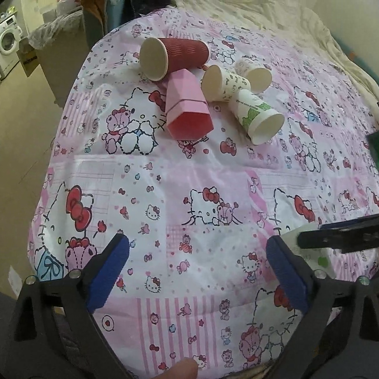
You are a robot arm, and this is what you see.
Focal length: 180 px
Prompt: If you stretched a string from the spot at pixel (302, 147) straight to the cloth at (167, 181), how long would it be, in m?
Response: ~0.283 metres

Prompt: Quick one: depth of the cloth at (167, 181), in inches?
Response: ~9.0 inches

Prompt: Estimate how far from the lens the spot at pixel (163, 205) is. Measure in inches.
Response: ~8.5 inches

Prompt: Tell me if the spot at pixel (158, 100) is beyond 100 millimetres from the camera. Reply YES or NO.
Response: YES

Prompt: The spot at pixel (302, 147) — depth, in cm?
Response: ~31.1 centimetres

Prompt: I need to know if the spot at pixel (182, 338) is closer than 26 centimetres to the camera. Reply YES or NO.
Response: YES

